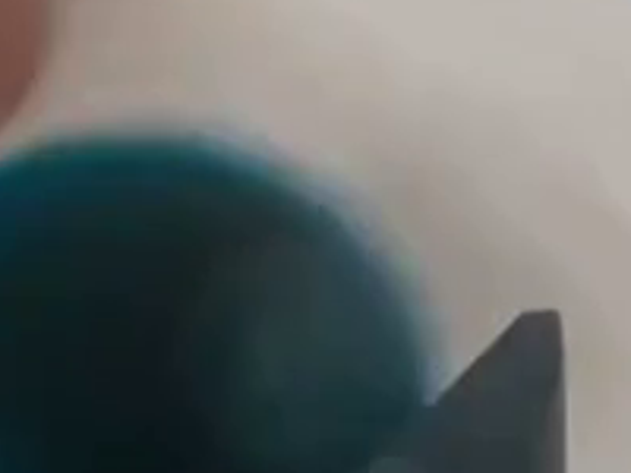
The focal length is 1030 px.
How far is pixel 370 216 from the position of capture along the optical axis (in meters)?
0.247

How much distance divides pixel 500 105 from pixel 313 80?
0.149 ft

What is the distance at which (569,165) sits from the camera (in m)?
0.236

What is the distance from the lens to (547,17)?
239 millimetres

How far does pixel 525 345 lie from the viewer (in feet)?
0.318

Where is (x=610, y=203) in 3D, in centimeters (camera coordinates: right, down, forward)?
(6.9, -0.8, 23.3)

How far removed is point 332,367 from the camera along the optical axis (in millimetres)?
245

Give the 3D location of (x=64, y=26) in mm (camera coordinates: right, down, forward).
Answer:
(-59, -51, 264)

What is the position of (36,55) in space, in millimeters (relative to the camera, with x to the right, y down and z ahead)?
(-64, -43, 260)

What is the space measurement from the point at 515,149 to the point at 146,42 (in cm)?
9.3

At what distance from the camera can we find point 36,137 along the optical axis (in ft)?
0.869

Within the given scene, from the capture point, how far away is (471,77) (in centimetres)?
24.4

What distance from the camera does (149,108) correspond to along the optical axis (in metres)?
0.260

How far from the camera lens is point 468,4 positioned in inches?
9.63
